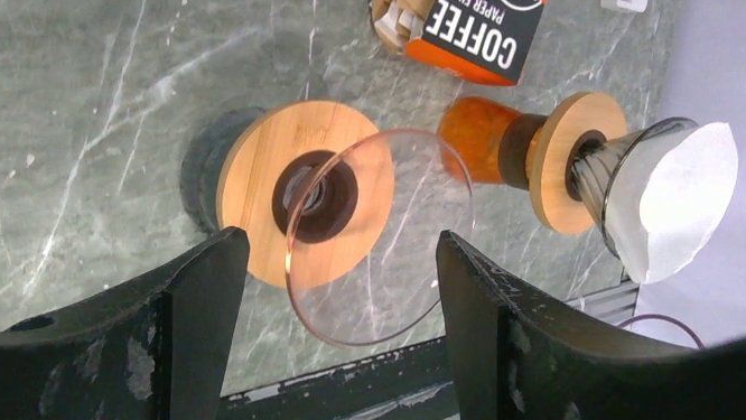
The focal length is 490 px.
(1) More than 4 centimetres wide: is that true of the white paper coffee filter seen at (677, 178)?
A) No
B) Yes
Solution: B)
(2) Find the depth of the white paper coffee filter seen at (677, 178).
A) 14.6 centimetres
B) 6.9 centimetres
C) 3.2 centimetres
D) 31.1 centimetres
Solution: D)
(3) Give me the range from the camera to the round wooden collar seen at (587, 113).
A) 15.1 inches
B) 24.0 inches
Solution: A)
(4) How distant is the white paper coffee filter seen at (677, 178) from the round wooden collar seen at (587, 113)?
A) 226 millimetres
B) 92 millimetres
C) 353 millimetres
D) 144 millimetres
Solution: B)
